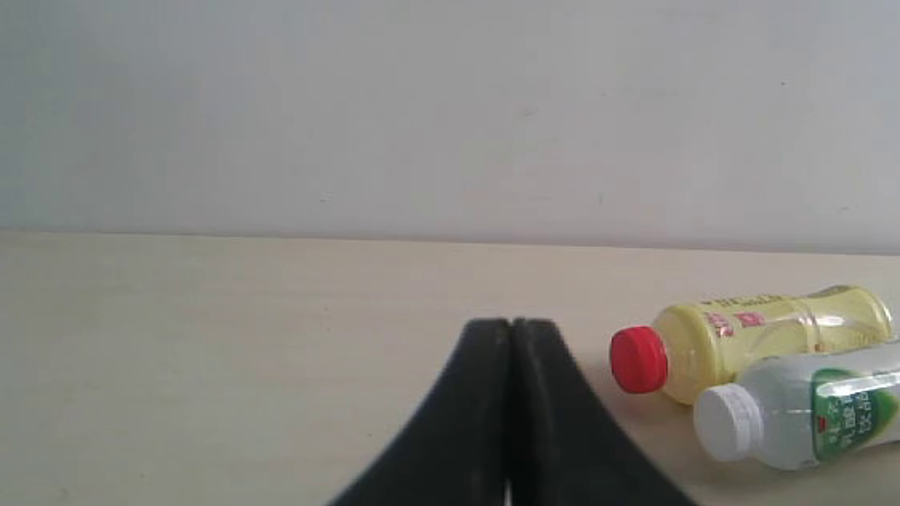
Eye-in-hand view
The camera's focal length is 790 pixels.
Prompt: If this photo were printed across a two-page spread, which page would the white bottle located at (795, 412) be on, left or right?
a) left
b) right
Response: b)

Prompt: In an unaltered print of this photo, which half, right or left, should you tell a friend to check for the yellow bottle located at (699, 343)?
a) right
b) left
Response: a)

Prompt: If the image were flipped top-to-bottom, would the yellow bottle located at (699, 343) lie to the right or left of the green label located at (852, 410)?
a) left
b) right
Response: a)

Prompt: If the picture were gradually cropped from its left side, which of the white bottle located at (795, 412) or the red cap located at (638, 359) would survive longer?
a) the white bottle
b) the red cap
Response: a)

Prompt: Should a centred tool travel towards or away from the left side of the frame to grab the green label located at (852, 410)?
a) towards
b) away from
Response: b)

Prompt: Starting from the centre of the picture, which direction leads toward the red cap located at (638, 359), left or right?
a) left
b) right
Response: b)

